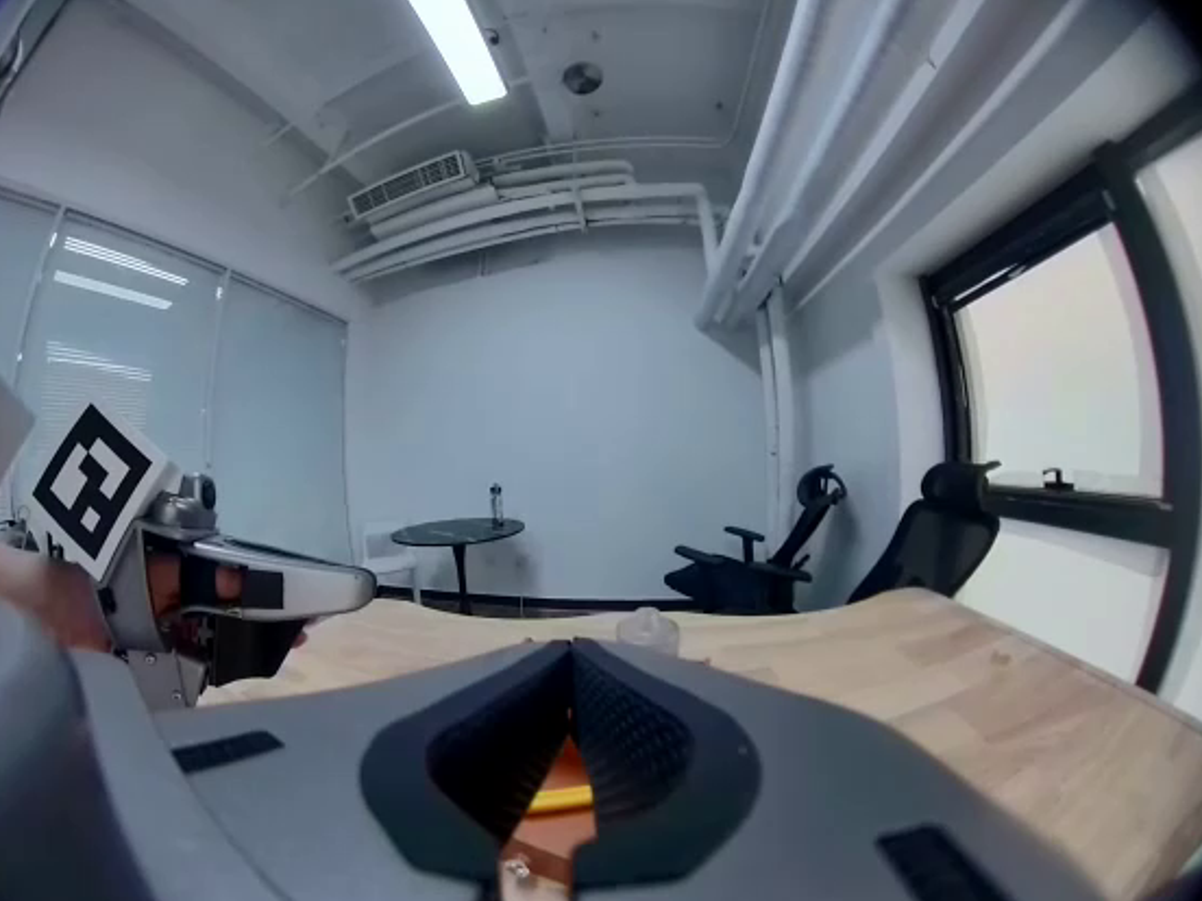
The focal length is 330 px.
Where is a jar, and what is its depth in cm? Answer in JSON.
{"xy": [649, 630], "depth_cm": 31.4}
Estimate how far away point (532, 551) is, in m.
2.253
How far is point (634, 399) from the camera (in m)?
2.083
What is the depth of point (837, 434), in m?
1.319
